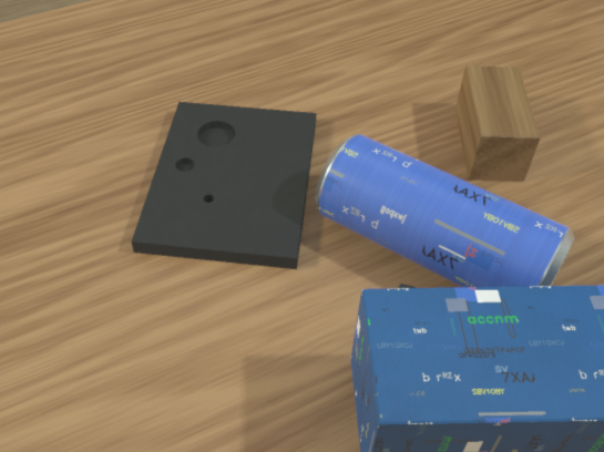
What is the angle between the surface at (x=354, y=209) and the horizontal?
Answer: 75 degrees
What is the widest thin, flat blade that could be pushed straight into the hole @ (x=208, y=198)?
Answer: 0.3 in
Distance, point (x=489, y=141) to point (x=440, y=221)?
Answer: 3.4 in
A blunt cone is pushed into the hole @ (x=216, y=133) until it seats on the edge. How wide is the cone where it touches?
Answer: 1.0 in
